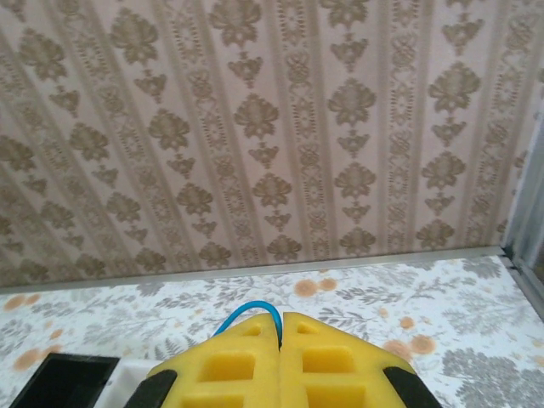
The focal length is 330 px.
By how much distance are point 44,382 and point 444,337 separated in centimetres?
56.9

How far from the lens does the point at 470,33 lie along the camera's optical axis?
420 mm

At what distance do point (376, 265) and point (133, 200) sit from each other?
18.14 inches

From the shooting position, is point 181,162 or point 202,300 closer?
point 181,162

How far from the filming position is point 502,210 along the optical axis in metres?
0.574

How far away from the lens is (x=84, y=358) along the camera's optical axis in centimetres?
46.2

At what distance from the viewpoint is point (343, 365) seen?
7.2cm

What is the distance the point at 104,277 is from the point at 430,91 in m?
0.732

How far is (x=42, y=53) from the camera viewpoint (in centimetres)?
46.3

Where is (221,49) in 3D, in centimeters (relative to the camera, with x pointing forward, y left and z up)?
(44.8, 7.2, 20.9)

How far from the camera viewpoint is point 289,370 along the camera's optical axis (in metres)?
0.063

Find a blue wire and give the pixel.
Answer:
(257, 304)

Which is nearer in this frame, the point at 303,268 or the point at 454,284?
the point at 454,284

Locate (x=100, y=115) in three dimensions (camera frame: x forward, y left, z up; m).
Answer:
(0.512, 0.270, 0.138)

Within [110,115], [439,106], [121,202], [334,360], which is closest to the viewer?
[334,360]

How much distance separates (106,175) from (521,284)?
0.712 meters

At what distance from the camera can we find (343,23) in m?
0.422

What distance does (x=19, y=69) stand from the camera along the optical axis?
0.477 metres
